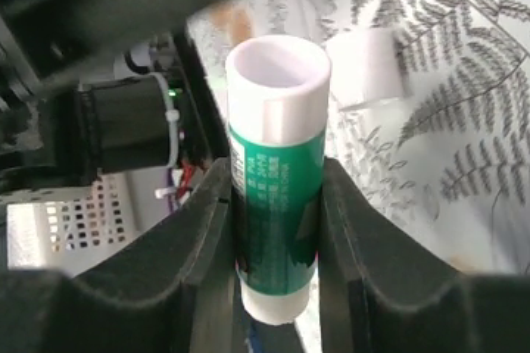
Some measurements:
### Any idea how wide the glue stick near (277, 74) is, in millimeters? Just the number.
18

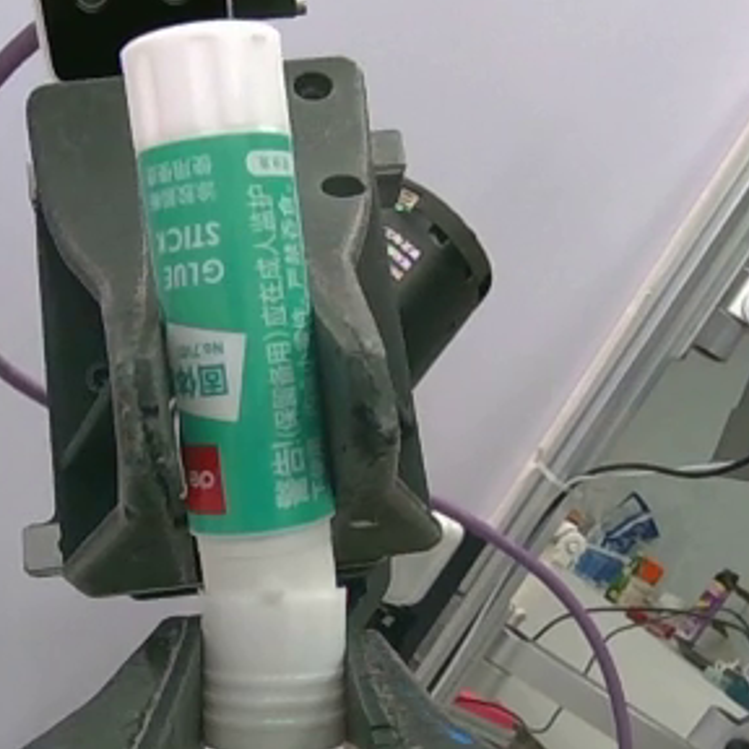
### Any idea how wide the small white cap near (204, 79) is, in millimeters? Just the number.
12

